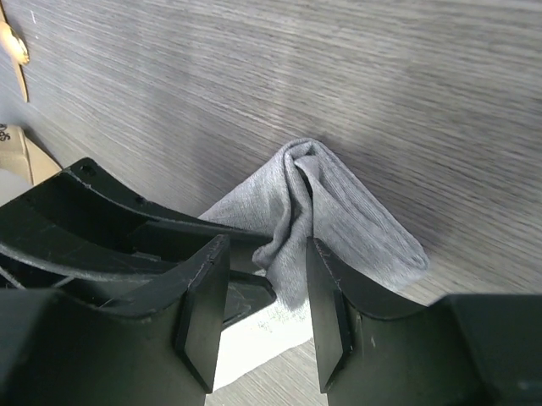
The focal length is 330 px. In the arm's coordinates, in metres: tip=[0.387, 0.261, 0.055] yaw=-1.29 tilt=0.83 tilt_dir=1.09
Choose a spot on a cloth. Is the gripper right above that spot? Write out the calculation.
Cloth: pixel (303, 194)
Spot straight below the gripper: (294, 227)
Offset right in the picture ≈ 0.003 m
Offset up in the picture ≈ 0.016 m
Picture right, in the arm's axes = (cos(yaw), sin(yaw)) = (cos(-1.29), sin(-1.29)) = (0.277, -0.961)
Picture up, in the arm's axes = (-sin(yaw), cos(yaw)) = (0.961, 0.277)
Move = offset right × picture right + offset up × picture up = 0.003 × (0.277, -0.961) + 0.016 × (0.961, 0.277) = (0.016, 0.002) m
Goal = tip + move = (0.387, 0.261) + (0.016, 0.002) = (0.403, 0.263) m
Length of the move = √(0.016² + 0.002²) = 0.016 m
Lined up (within 0.02 m)? 0.016 < 0.02, so yes
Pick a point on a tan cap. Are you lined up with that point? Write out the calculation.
Tan cap: pixel (21, 156)
Spot straight below the gripper: (294, 227)
Offset right in the picture ≈ -0.396 m
Offset up in the picture ≈ -0.016 m, ignoring height (the point only appears above the landing spot because of the viewpoint)
Picture right, in the arm's axes = (cos(yaw), sin(yaw)) = (cos(-1.29), sin(-1.29)) = (0.277, -0.961)
Picture up, in the arm's axes = (-sin(yaw), cos(yaw)) = (0.961, 0.277)
Move = offset right × picture right + offset up × picture up = -0.396 × (0.277, -0.961) + (-0.016) × (0.961, 0.277) = (-0.125, 0.376) m
Goal = tip + move = (0.387, 0.261) + (-0.125, 0.376) = (0.262, 0.637) m
Length of the move = √((-0.125)² + 0.376²) = 0.396 m
Lined up (within 0.02 m)? 0.396 ≥ 0.02, so no
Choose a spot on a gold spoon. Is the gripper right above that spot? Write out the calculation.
Gold spoon: pixel (13, 46)
Spot straight below the gripper: (294, 227)
Offset right in the picture ≈ -0.375 m
Offset up in the picture ≈ 0.105 m
Picture right, in the arm's axes = (cos(yaw), sin(yaw)) = (cos(-1.29), sin(-1.29)) = (0.277, -0.961)
Picture up, in the arm's axes = (-sin(yaw), cos(yaw)) = (0.961, 0.277)
Move = offset right × picture right + offset up × picture up = -0.375 × (0.277, -0.961) + 0.105 × (0.961, 0.277) = (-0.003, 0.389) m
Goal = tip + move = (0.387, 0.261) + (-0.003, 0.389) = (0.384, 0.650) m
Length of the move = √((-0.003)² + 0.389²) = 0.389 m
Lined up (within 0.02 m)? 0.389 ≥ 0.02, so no
